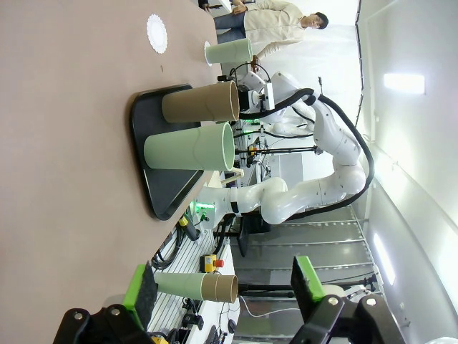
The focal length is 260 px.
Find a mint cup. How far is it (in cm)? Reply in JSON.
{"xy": [205, 148], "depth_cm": 41.7}
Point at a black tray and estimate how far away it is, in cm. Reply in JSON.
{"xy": [167, 186], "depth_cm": 59.8}
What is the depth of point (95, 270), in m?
0.322
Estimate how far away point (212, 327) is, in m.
1.044
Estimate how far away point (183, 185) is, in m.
0.662
